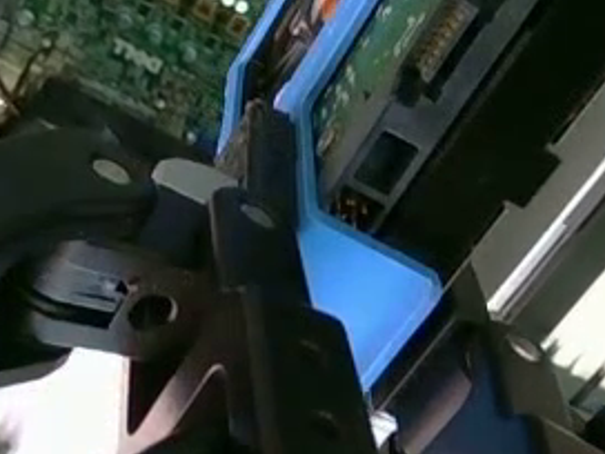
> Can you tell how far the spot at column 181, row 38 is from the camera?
Approx. 17.5 inches
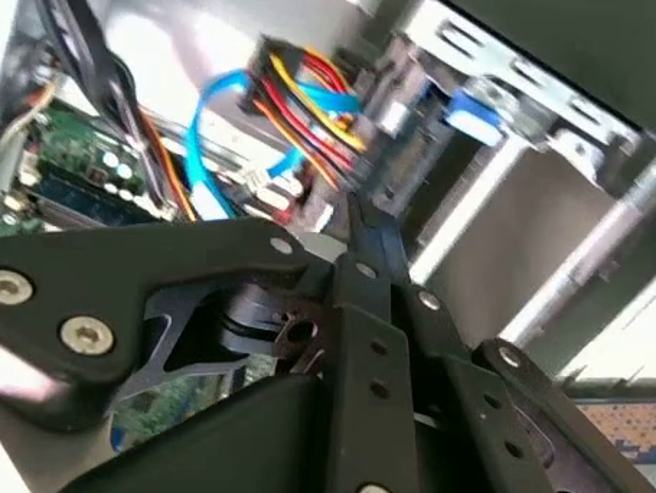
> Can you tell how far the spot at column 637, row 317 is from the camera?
Approx. 16.4 inches
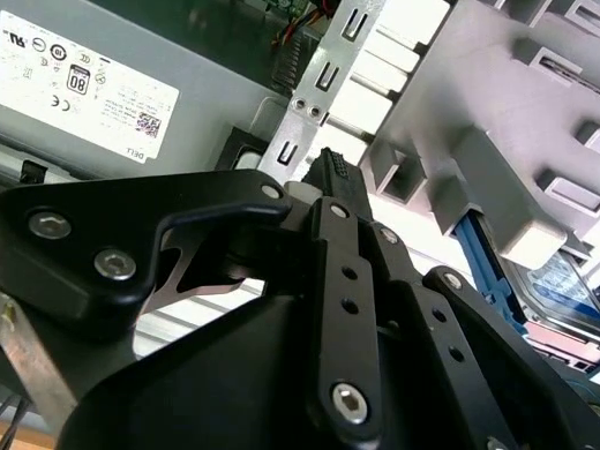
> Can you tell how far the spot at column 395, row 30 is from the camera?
Approx. 12.8 inches
